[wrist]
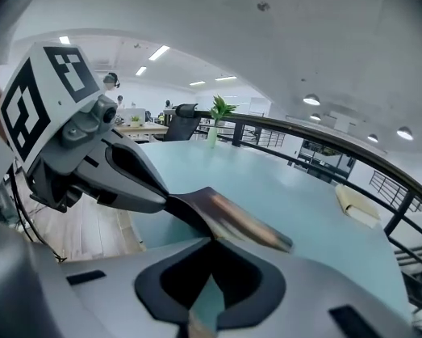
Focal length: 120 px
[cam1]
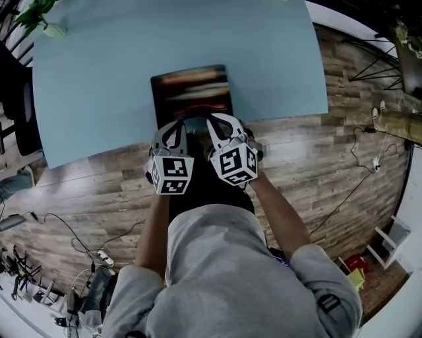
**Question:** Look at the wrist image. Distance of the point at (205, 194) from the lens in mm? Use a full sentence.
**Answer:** The z-distance from the camera to the point at (205, 194) is 283 mm.

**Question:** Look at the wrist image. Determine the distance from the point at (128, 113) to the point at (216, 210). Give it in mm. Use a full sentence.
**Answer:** The vector from the point at (128, 113) to the point at (216, 210) has a length of 1927 mm.

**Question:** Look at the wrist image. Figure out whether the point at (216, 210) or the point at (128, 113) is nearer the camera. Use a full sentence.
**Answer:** Between the point at (128, 113) and the point at (216, 210), the lens is nearest to the point at (216, 210).

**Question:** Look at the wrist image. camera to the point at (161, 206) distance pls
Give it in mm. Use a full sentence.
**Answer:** The scene depth at the point at (161, 206) is 126 mm.

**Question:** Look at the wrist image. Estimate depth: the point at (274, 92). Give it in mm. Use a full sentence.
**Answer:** The point at (274, 92) is at a depth of 3914 mm.

